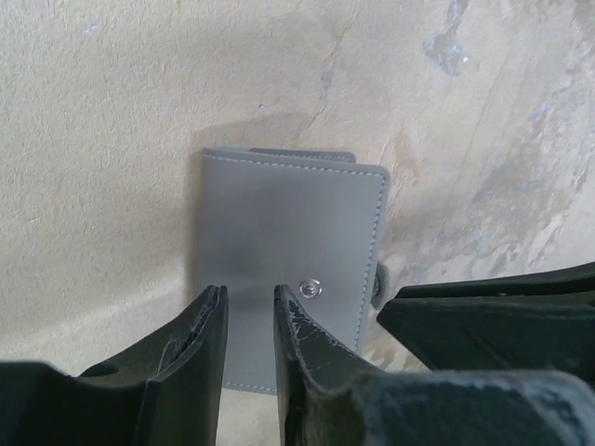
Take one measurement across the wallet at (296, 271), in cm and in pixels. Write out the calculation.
Real size ≈ 7.8 cm
Edge pixels: (193, 263), (375, 278)
Size in pixels = √((375 - 193)² + (278 - 263)²) = 183 px
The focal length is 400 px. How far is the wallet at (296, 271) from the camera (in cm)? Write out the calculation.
Depth = focal length × real size / size in pixels = 400 × 7.8 / 183 = 17.0 cm
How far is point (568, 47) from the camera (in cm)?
27.5
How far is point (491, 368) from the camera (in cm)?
14.7
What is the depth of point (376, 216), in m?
0.160
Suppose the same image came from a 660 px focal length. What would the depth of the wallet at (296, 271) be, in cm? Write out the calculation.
Depth = focal length × real size / size in pixels = 660 × 7.8 / 183 = 28.1 cm
